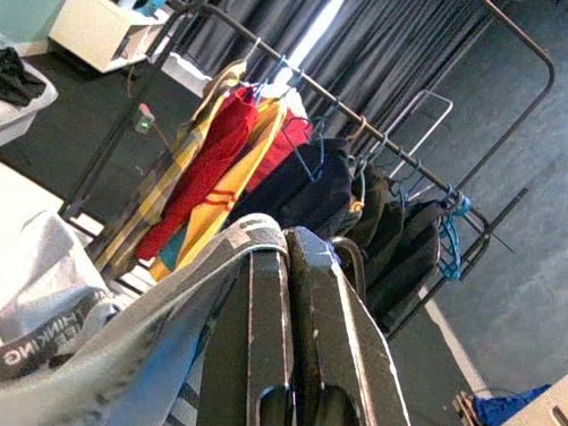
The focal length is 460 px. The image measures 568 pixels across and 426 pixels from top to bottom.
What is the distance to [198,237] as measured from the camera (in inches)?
45.18

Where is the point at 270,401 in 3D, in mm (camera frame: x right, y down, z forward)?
(-2, 26, 66)

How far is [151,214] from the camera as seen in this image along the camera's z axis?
3.668ft

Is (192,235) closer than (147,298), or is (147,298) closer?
(147,298)

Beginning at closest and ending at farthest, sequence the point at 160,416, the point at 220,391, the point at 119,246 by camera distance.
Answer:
the point at 220,391 < the point at 160,416 < the point at 119,246

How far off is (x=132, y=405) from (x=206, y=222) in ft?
3.412

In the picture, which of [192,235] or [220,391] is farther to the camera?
[192,235]

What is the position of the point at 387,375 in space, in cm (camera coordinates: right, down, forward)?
(1.5, 2.4, 7.1)

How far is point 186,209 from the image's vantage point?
3.747 ft

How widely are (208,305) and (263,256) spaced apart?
0.062ft

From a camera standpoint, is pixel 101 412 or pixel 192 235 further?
pixel 192 235

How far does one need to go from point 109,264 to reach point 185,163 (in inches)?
12.69

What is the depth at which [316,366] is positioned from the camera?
0.069 metres

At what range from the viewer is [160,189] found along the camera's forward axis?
1.100 metres

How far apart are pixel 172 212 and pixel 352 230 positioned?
17.73 inches

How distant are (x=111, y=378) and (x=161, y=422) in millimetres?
17

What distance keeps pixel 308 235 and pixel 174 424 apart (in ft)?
0.225

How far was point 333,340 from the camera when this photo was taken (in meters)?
0.072

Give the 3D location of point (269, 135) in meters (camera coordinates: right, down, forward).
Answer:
(-0.040, -0.196, 1.154)

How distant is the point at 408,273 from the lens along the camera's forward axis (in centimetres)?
116.0

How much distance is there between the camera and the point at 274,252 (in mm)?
95

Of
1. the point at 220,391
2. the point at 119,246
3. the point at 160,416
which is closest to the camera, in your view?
the point at 220,391

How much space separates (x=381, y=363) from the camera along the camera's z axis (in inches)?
2.86
